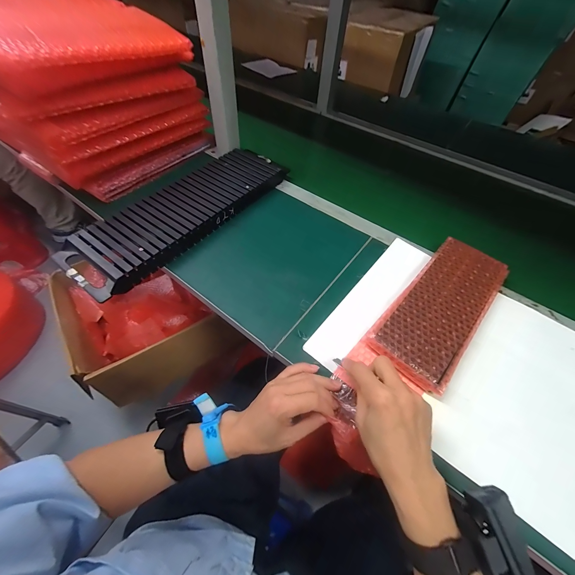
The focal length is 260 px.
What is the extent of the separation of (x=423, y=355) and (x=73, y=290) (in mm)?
1083

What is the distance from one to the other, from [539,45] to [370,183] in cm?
184.8

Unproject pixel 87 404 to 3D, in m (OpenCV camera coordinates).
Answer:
(-0.896, 0.526, 1.171)

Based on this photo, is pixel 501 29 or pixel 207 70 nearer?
pixel 207 70

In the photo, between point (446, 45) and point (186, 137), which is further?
point (446, 45)

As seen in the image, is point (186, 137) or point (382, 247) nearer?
point (382, 247)

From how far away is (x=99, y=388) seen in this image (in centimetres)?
73.1

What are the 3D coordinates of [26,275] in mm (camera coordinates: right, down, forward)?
(-1322, -60, 1321)

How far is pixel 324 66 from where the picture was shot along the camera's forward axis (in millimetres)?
784

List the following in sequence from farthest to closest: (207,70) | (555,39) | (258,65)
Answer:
(555,39)
(258,65)
(207,70)

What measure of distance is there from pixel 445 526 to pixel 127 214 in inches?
22.85

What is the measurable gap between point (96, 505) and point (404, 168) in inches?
43.37

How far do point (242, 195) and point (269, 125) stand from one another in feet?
1.53

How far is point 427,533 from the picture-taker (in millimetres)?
221

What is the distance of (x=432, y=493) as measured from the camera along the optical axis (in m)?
0.23

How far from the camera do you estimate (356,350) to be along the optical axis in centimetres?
36.2

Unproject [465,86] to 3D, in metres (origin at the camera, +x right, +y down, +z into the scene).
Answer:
(1.323, -1.492, 1.939)

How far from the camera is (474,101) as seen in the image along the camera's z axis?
6.442ft

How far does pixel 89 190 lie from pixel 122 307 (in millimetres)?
623

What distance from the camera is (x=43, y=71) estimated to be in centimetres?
38.4

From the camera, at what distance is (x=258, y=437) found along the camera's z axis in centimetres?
29.3

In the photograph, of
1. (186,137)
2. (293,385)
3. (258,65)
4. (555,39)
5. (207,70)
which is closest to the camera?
(293,385)

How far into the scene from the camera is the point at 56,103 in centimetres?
41.3
